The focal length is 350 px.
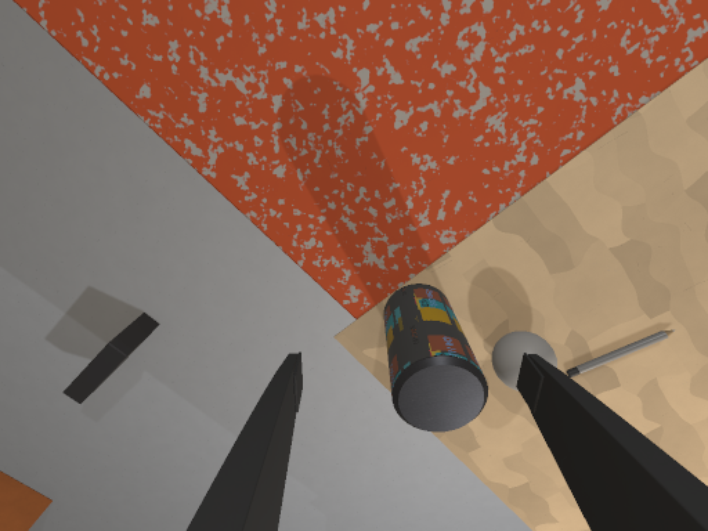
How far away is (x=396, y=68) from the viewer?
27.6 cm

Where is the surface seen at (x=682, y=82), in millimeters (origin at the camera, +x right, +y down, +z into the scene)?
(254, -142, 273)

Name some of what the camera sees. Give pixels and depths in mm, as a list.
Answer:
- ball [513,351]: 320 mm
- pen [620,353]: 357 mm
- can [430,361]: 232 mm

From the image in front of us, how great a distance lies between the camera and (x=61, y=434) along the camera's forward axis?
5.405 feet

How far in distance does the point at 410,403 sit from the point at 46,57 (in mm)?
1466

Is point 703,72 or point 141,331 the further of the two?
point 141,331

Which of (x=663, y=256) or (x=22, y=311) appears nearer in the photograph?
(x=663, y=256)

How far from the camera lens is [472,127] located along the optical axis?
0.291 meters

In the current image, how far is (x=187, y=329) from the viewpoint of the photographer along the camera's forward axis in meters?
1.415

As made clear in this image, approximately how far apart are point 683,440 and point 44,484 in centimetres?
253.4

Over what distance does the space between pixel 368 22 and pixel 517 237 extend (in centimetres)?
21.7

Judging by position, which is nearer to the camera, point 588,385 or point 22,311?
point 588,385

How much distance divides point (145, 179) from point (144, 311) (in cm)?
52.6

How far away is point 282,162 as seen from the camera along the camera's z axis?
0.305 m

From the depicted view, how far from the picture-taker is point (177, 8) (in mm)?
266

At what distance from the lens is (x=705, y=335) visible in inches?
13.97

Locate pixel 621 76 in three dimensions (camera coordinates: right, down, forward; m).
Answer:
(0.207, -0.146, 0.274)

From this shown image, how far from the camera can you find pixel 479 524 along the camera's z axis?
5.903ft
